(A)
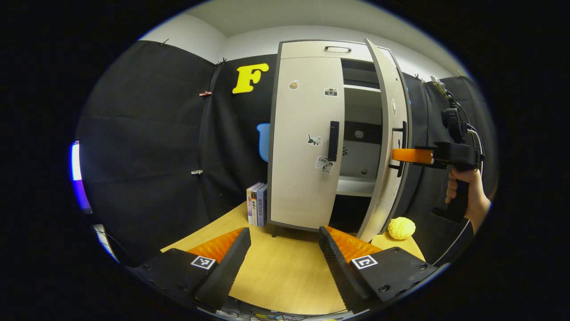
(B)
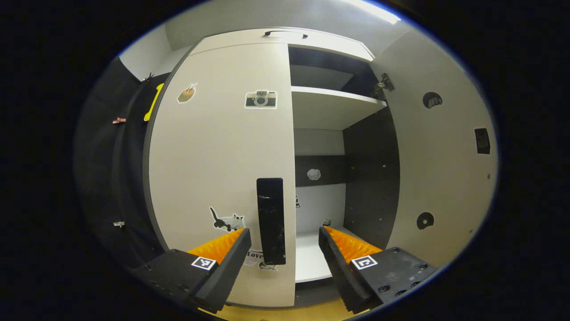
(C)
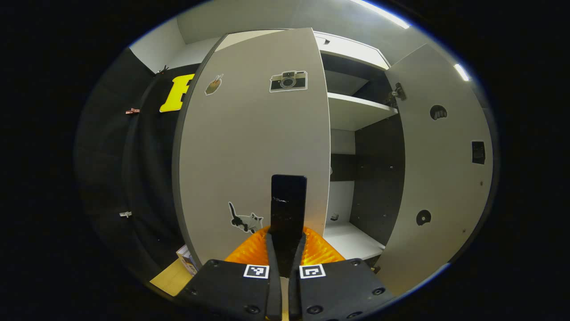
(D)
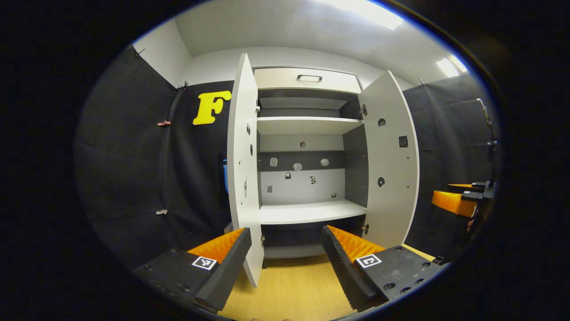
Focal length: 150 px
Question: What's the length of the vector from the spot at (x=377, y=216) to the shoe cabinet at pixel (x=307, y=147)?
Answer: The spot at (x=377, y=216) and the shoe cabinet at pixel (x=307, y=147) sit about 0.501 metres from each other.

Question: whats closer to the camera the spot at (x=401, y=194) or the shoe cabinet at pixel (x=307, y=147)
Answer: Of the spot at (x=401, y=194) and the shoe cabinet at pixel (x=307, y=147), the one in front from the camera's view is the spot at (x=401, y=194).

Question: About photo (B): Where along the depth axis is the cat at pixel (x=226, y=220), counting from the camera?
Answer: Relative to the camera, the cat at pixel (x=226, y=220) sits at a depth of 0.166 metres.

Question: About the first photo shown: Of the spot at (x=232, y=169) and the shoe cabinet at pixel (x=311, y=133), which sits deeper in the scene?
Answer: Comparing the spot at (x=232, y=169) with the shoe cabinet at pixel (x=311, y=133), the object at greater depth is the spot at (x=232, y=169).

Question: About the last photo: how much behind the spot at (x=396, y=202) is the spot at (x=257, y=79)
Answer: From the viewpoint, the spot at (x=257, y=79) is farther than the spot at (x=396, y=202) by approximately 0.147 metres.

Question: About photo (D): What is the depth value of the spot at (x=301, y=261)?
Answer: The distance from the camera to the spot at (x=301, y=261) comes out to 0.526 metres.

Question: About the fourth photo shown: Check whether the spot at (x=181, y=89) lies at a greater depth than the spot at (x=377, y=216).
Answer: Yes

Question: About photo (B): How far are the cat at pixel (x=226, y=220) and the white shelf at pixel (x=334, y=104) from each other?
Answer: distance from the cat at pixel (x=226, y=220) to the white shelf at pixel (x=334, y=104) is roughly 0.291 metres

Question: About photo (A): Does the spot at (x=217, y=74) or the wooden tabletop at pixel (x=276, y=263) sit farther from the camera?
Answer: From the camera's viewpoint, the farther of the spot at (x=217, y=74) and the wooden tabletop at pixel (x=276, y=263) is the spot at (x=217, y=74).

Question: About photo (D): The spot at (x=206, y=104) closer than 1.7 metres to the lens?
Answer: Yes

